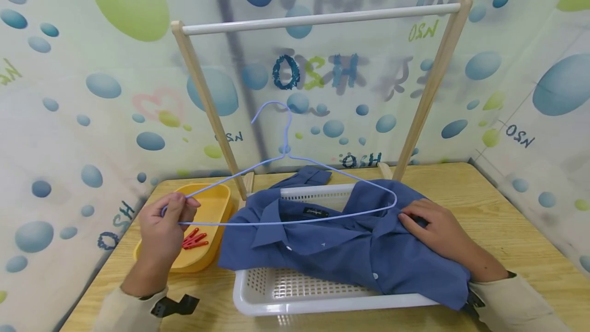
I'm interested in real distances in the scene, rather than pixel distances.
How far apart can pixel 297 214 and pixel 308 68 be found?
380 millimetres

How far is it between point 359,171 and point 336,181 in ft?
0.34

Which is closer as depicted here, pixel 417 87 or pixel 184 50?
pixel 184 50

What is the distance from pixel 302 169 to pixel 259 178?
5.48 inches

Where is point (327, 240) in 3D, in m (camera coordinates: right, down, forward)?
(0.049, 0.145, 0.383)

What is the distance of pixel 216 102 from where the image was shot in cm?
53.6

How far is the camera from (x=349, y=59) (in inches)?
19.42

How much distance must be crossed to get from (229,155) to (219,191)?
0.14 meters

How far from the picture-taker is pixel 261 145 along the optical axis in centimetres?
63.2

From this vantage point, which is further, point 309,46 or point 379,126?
point 379,126

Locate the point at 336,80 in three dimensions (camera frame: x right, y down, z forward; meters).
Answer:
(0.089, -0.230, 0.531)

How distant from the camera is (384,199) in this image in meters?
0.49

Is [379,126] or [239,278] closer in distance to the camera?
[239,278]

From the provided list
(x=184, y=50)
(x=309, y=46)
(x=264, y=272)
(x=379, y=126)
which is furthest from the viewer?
(x=379, y=126)

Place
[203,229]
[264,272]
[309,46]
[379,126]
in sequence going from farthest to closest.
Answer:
[379,126] > [203,229] > [309,46] > [264,272]

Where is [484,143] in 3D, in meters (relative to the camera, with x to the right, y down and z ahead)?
(0.542, -0.071, 0.641)

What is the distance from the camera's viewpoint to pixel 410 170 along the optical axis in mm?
715

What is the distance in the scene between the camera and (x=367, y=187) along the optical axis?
495 millimetres

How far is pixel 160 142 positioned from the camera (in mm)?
618

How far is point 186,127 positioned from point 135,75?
0.16m

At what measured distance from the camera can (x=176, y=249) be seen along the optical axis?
327 mm

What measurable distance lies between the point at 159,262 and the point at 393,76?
0.61 meters

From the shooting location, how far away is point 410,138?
495 mm
